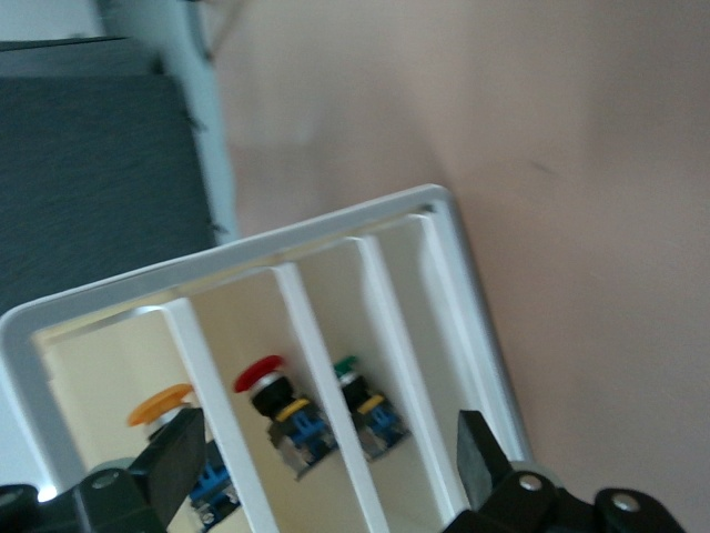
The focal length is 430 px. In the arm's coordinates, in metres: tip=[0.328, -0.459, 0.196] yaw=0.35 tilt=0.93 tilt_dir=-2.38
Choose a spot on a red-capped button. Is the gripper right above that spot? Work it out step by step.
Red-capped button: at (270, 363)
Where the gripper would land: (579, 283)
Gap right in the image: about -0.126 m
Gap up in the image: about -0.054 m
Image right, in the arm's axes = (cos(yaw), sin(yaw)) = (cos(0.35), sin(0.35)) = (0.939, 0.343)
Image up, in the arm's axes = (-sin(yaw), cos(yaw)) = (-0.343, 0.939)
Move = gap right * image right + gap up * image up = -0.126 * (0.939, 0.343) + (-0.054) * (-0.343, 0.939) = (-0.100, -0.094) m
Target = tip + move = (0.328, -0.459) + (-0.100, -0.094) = (0.228, -0.553) m
Length of the move = sqrt((-0.100)^2 + (-0.094)^2) = 0.137 m
Lined up (within 0.02 m)? 0.137 >= 0.02, so no
